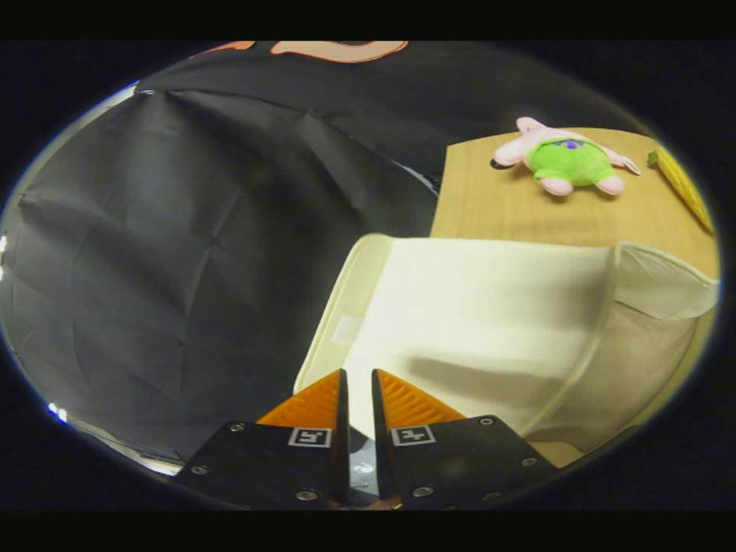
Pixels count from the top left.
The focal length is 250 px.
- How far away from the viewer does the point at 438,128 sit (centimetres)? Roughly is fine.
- 58 cm.
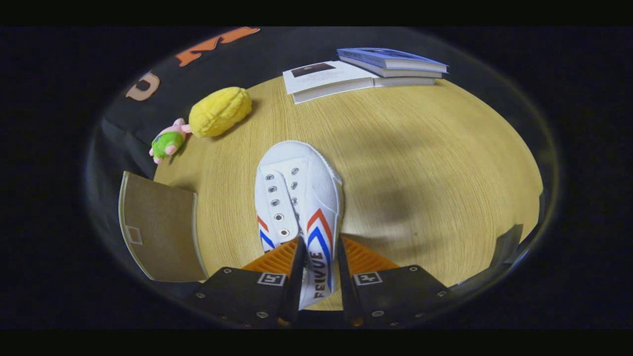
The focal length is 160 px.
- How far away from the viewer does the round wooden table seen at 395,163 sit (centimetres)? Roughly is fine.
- 18 cm.
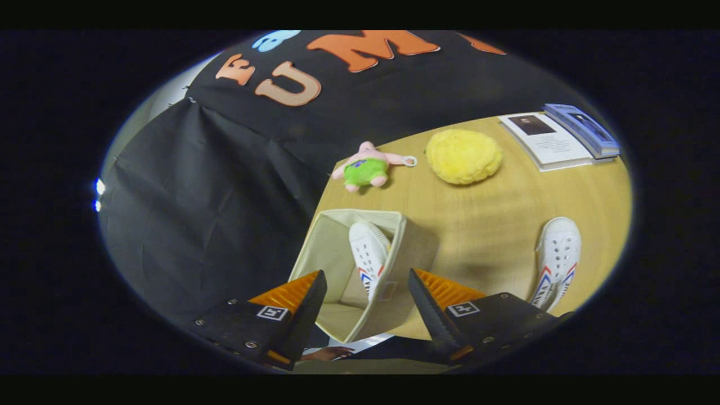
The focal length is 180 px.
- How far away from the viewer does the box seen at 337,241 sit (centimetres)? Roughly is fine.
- 38 cm.
